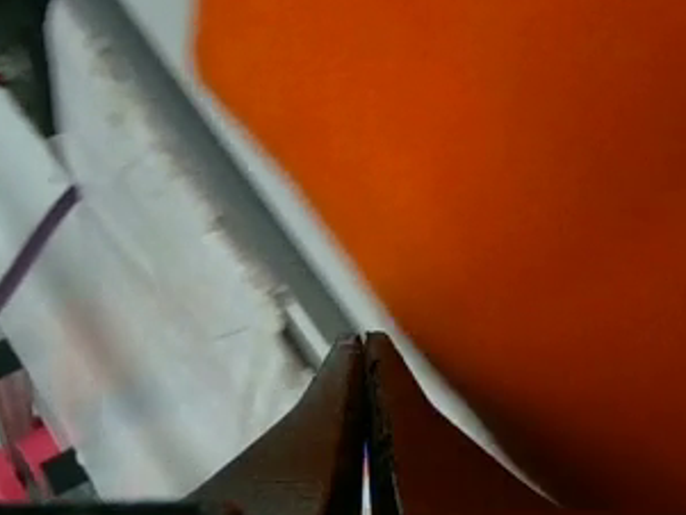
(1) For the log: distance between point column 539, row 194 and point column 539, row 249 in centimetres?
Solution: 0.7
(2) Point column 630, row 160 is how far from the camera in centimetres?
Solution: 9.6
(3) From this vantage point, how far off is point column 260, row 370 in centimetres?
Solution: 26.3
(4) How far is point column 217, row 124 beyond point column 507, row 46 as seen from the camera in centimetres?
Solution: 13.6
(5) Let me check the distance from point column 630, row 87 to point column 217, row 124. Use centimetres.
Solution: 15.8
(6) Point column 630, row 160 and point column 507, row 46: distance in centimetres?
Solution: 1.9
